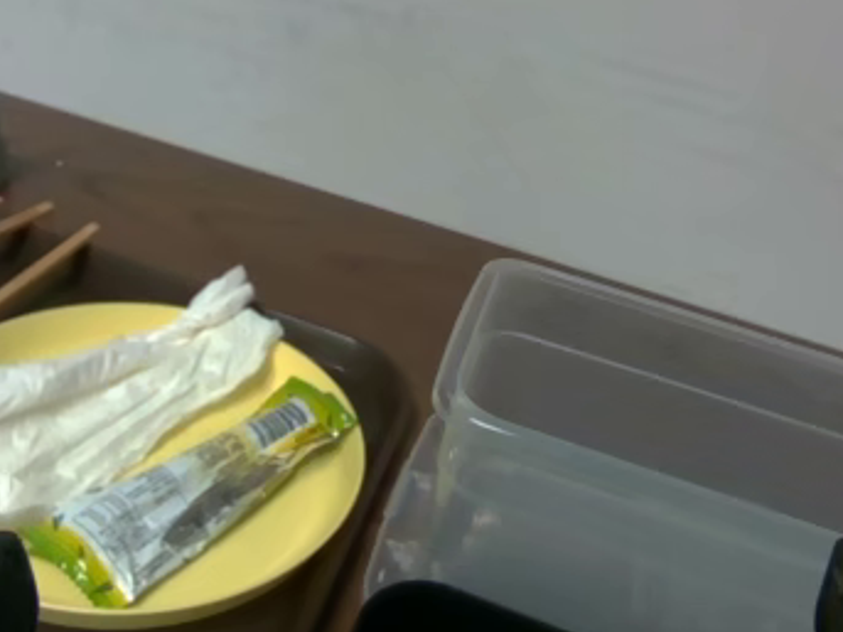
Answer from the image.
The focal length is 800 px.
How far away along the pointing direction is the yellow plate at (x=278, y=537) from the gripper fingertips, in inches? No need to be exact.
About 7 inches

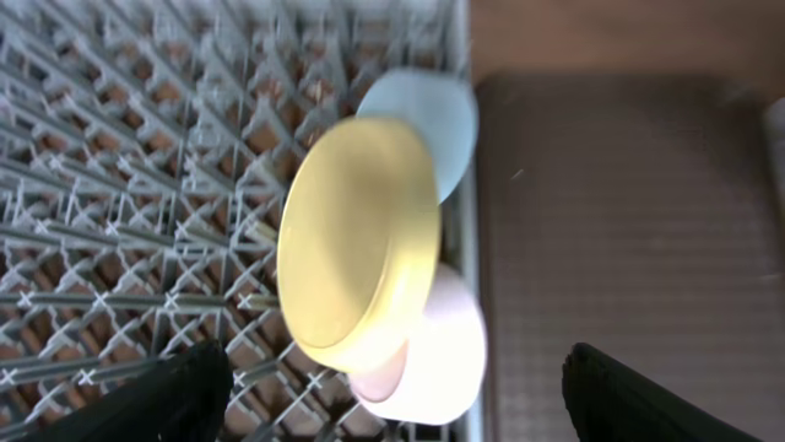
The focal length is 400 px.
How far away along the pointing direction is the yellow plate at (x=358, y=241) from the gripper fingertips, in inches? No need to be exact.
About 6 inches

